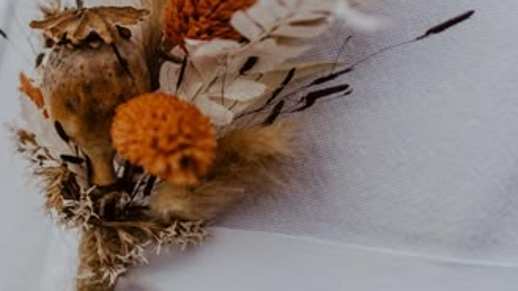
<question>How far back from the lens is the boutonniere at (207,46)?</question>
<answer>The boutonniere at (207,46) is at a depth of 0.344 metres.</answer>
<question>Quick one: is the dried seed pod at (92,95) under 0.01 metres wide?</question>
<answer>No.</answer>
